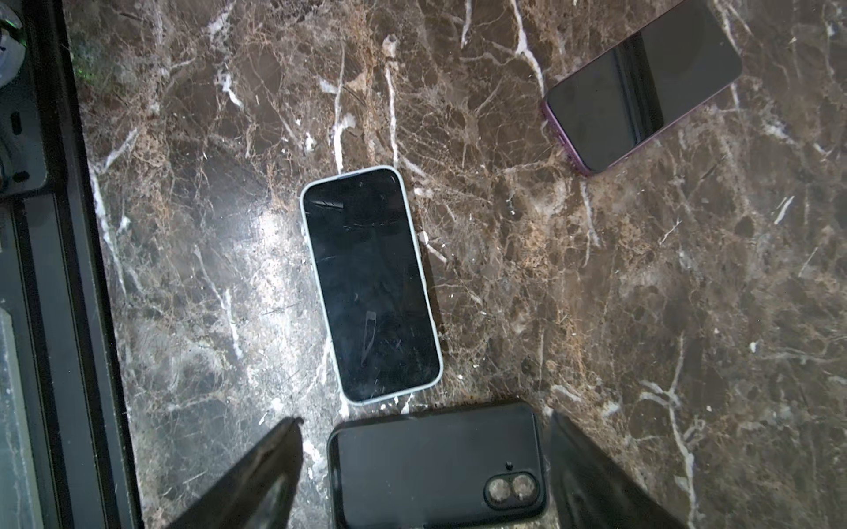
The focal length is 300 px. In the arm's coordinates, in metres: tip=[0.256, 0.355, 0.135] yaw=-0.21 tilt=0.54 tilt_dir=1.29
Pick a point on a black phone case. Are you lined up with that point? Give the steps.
Black phone case: at (413, 467)
Spot straight below the gripper: (413, 350)
Error right in the picture ≈ 0.000 m
Error up in the picture ≈ -0.079 m
Picture right, in the arm's axes = (cos(yaw), sin(yaw)) = (cos(-0.21), sin(-0.21)) = (0.978, -0.208)
Picture up, in the arm's axes = (-sin(yaw), cos(yaw)) = (0.208, 0.978)
Move = error right × picture right + error up × picture up = 0.000 × (0.978, -0.208) + (-0.079) × (0.208, 0.978) = (-0.016, -0.077) m
Goal = tip + move = (0.256, 0.355) + (-0.016, -0.077) = (0.240, 0.278) m
Distance to move = √((-0.016)² + (-0.077)²) = 0.079 m
Lined up (within 0.02 m)? 0.079 ≥ 0.02, so no
